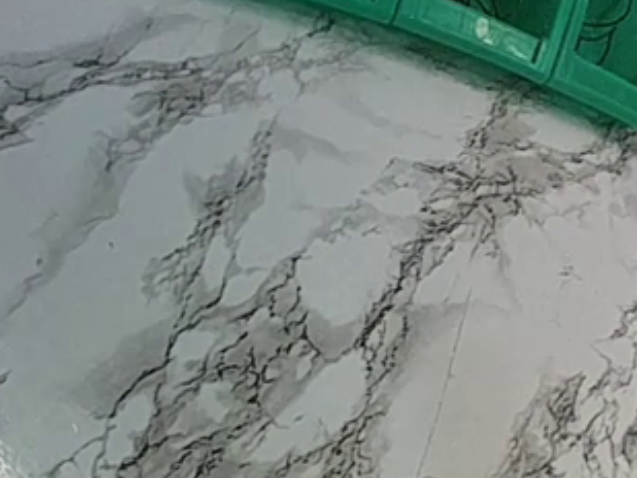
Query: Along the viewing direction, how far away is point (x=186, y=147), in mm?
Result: Depth: 348 mm.
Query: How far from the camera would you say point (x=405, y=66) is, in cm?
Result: It's roughly 44.9 cm from the lens.
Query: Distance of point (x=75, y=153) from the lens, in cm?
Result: Roughly 32.1 cm.
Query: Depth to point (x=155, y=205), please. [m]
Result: It's about 0.324 m away.
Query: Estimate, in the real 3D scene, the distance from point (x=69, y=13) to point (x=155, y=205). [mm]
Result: 136 mm or so.
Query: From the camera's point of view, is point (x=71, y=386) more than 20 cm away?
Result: Yep.
